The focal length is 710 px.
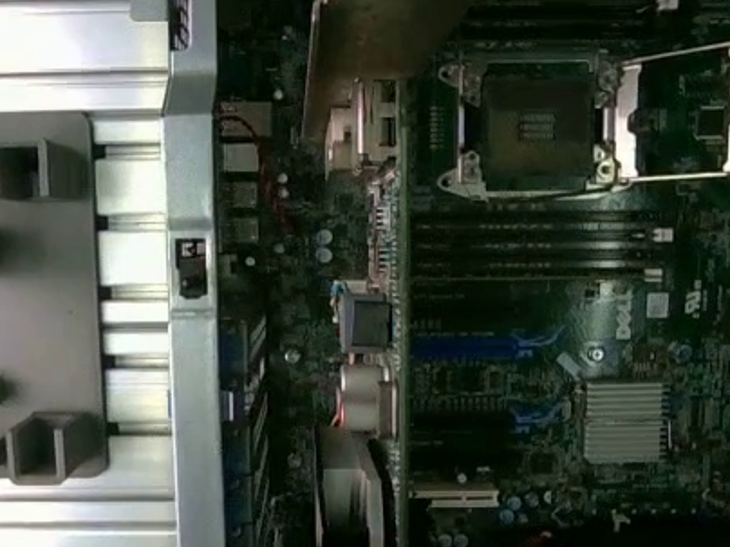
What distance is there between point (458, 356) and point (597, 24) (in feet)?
0.609

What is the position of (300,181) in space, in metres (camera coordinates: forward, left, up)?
(0.377, 0.034, 0.048)

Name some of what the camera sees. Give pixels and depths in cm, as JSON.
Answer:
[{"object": "cpu socket", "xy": [541, 121], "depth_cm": 38.3}]

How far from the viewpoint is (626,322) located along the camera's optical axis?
1.289 ft

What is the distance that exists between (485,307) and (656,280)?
3.40 inches

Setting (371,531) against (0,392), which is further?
(0,392)

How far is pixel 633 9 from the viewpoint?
38.1 centimetres

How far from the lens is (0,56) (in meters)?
0.385

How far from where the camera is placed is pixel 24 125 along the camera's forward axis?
0.384m

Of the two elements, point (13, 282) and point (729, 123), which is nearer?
point (729, 123)

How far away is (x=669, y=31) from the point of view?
385 millimetres

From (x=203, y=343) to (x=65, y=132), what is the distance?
21.5cm

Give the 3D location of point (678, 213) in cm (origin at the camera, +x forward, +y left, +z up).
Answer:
(39.2, -16.6, 3.1)

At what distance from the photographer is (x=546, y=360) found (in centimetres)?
39.1

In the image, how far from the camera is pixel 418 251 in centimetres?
38.2

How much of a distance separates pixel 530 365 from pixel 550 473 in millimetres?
62

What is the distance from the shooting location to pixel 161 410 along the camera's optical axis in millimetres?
400

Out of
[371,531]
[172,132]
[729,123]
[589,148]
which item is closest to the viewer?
[371,531]
